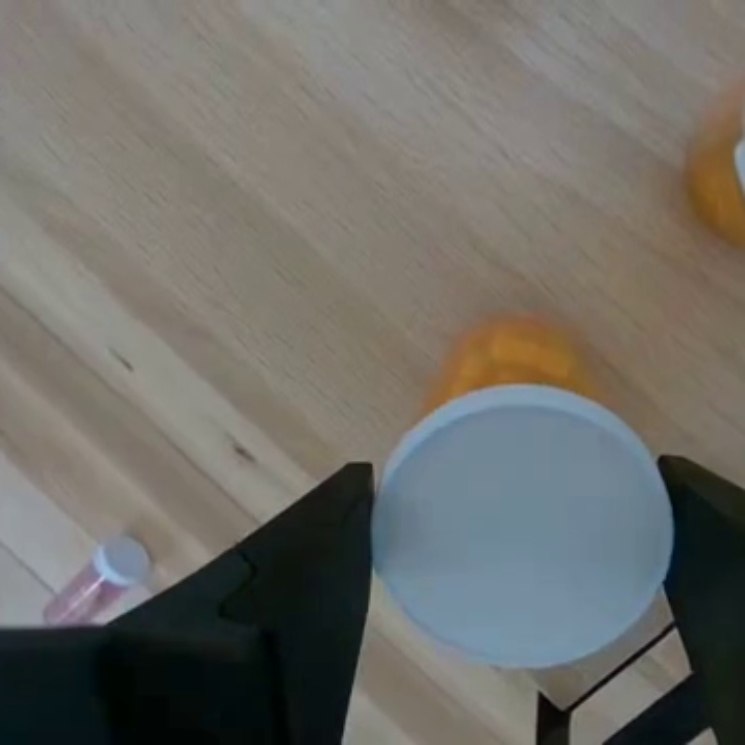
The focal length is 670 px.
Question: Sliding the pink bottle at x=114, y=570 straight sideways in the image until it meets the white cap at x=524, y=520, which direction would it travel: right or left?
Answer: Right.

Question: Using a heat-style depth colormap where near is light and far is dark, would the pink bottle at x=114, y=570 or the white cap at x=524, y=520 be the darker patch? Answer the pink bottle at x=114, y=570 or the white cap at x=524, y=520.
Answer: The pink bottle.

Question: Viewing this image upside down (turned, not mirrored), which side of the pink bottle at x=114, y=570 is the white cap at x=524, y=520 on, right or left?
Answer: Left.

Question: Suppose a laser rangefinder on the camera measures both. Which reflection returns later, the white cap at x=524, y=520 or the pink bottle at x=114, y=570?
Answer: The pink bottle.

